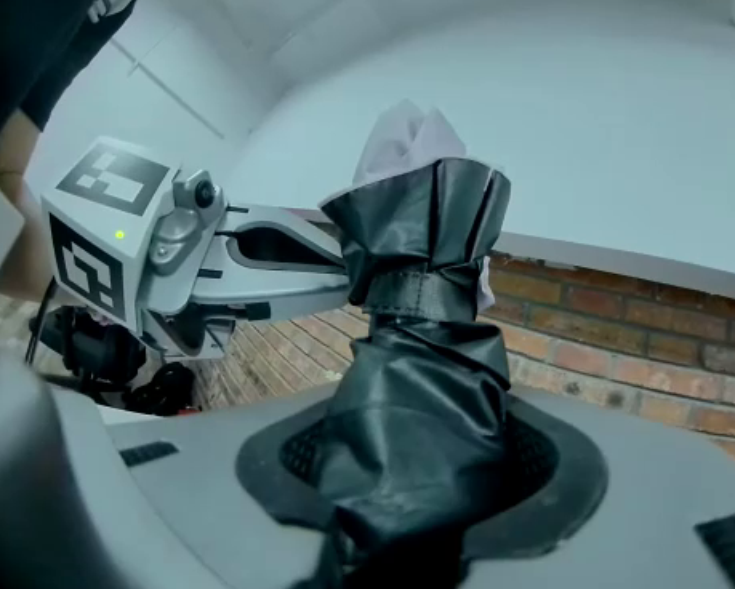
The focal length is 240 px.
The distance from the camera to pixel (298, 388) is 75.3cm.
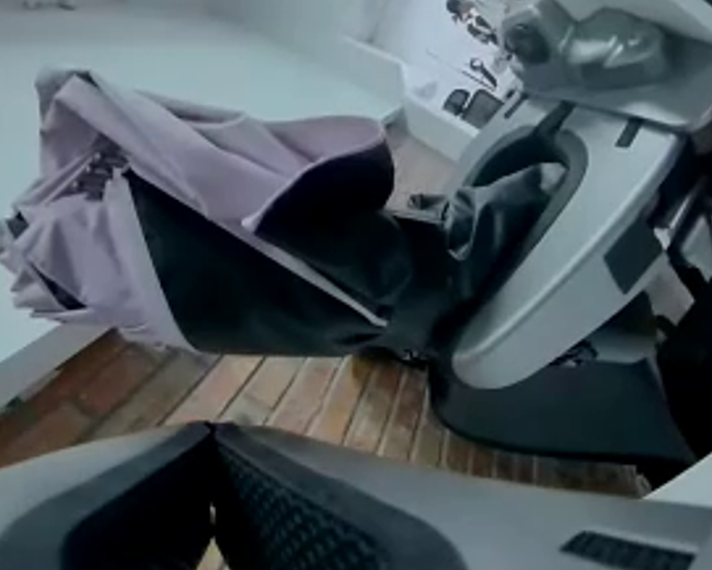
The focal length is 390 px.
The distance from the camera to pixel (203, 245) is 9.1cm.
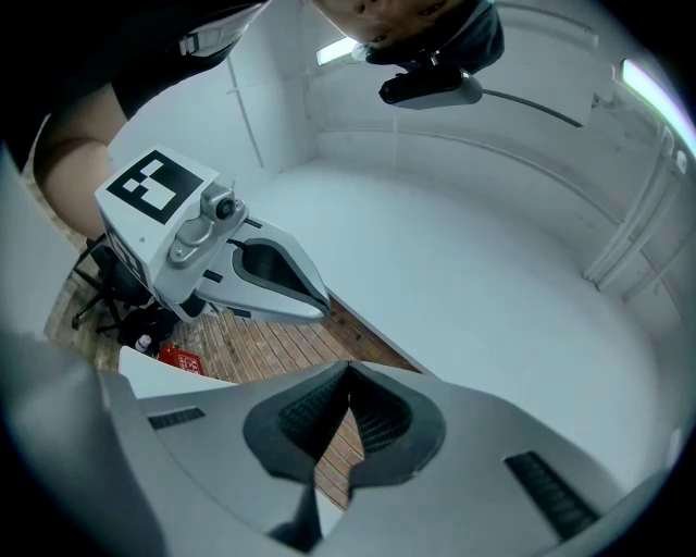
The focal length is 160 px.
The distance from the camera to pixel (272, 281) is 14.3cm.
